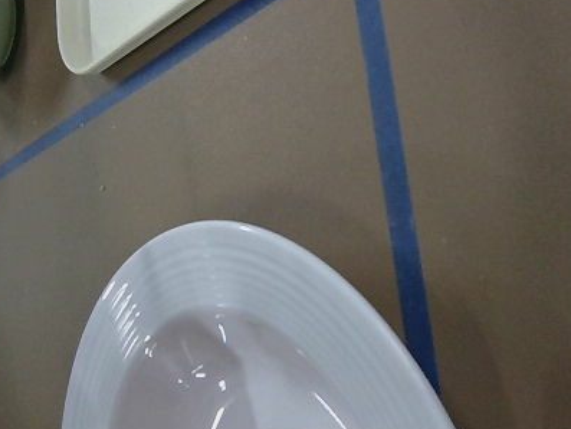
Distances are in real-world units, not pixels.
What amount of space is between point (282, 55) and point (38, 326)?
256mm

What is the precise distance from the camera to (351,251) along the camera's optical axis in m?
0.224

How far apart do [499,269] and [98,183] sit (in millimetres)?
240

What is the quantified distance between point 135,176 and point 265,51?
0.107 meters

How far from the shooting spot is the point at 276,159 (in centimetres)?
25.3

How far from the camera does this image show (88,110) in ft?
1.218

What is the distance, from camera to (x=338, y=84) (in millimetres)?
230

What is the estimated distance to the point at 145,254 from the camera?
0.831ft

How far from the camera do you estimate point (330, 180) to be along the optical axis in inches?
9.14

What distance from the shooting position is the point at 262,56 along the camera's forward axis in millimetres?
261

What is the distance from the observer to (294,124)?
0.246 m

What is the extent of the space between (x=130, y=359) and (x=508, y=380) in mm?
152

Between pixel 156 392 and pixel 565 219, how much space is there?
0.173 m

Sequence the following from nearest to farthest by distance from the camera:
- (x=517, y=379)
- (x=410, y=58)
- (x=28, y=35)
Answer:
(x=517, y=379) < (x=410, y=58) < (x=28, y=35)

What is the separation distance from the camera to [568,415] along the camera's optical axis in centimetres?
16.9

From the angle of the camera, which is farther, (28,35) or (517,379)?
(28,35)

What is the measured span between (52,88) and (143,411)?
0.224 meters

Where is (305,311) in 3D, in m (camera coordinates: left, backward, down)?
(-0.006, -0.193, 0.028)

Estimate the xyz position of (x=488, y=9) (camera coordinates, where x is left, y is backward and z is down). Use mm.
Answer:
(-58, -188, -59)

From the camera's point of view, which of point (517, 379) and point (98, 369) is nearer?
point (517, 379)

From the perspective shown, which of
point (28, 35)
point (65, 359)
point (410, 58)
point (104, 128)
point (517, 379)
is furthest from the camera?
point (28, 35)

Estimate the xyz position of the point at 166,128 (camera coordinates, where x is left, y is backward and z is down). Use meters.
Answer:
(0.056, -0.312, -0.040)

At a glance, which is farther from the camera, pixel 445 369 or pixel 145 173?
pixel 145 173
